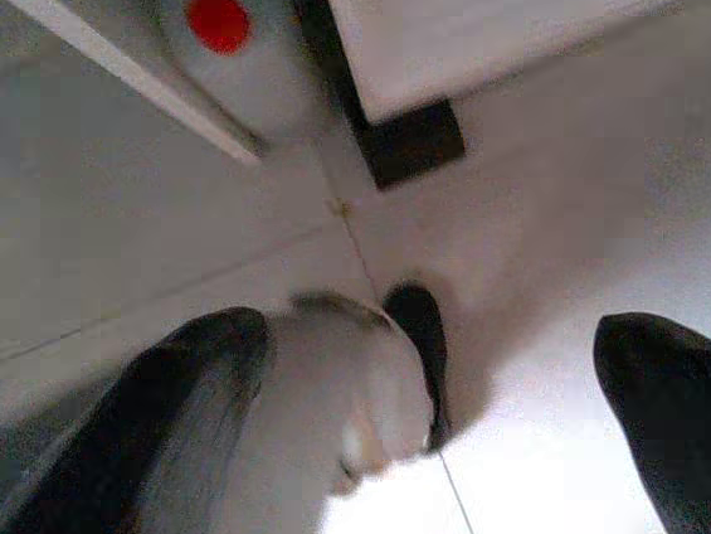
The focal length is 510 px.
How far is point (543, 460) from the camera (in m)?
0.61
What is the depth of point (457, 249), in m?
0.60
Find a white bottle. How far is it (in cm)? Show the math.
Pixel: (230, 27)
Endpoints: (187, 73), (300, 28)
Size in the image = √((300 − 187)² + (73 − 28)²) = 122 px
True size ≈ 10.2 cm
Depth = focal length × true size ÷ size in the image = 510 × 10.2 ÷ 122 = 42.6 cm
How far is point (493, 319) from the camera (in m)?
0.61
